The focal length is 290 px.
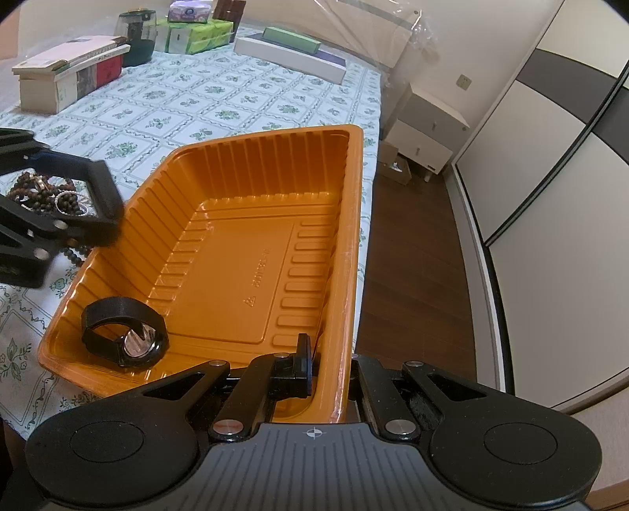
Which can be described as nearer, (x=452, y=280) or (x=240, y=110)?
(x=240, y=110)

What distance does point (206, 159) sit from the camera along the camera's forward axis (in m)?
0.276

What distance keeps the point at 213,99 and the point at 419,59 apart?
151.6cm

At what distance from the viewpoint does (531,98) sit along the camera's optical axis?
1.017 meters

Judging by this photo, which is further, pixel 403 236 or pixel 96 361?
pixel 403 236

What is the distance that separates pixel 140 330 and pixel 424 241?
4.277 ft

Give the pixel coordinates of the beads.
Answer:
[43,197]

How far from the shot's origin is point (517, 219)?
1.036 meters

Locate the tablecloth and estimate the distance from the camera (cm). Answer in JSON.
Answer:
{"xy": [220, 102], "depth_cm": 46.6}

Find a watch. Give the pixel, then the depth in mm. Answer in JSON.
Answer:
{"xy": [124, 334], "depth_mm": 180}

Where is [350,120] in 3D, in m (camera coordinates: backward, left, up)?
(-0.593, -0.085, 0.342)

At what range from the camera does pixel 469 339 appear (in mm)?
1037

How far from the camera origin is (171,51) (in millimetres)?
588

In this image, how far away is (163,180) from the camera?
251 mm

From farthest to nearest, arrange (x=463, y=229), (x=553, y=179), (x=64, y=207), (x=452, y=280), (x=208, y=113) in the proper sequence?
(x=463, y=229) > (x=452, y=280) > (x=553, y=179) > (x=208, y=113) > (x=64, y=207)

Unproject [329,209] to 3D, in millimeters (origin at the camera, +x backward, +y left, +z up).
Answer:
(-261, -15, 57)

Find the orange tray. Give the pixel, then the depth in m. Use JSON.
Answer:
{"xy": [252, 244], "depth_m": 0.248}

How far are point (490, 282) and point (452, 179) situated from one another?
0.870 meters

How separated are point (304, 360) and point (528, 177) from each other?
139.5cm

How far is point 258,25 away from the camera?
1254mm

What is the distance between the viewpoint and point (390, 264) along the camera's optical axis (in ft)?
3.693
